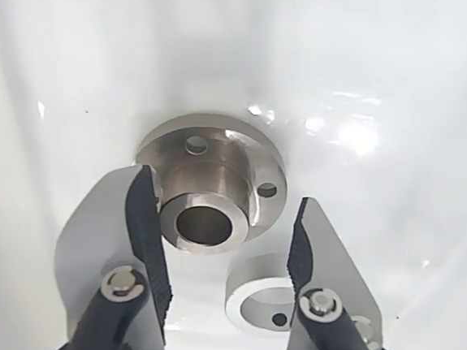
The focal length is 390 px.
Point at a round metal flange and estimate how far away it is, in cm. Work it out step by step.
Position in the image: (218, 172)
Opposite edges: (192, 115), (239, 244)
Size in the image = sqrt((239 - 192)^2 + (244 - 115)^2) = 137 px
Actual size ≈ 4.6 cm
Depth = focal length * actual size / size in the image = 390 * 4.6 / 137 = 13.1 cm
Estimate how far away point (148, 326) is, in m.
0.09
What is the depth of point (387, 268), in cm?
17.7
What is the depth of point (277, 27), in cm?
10.9
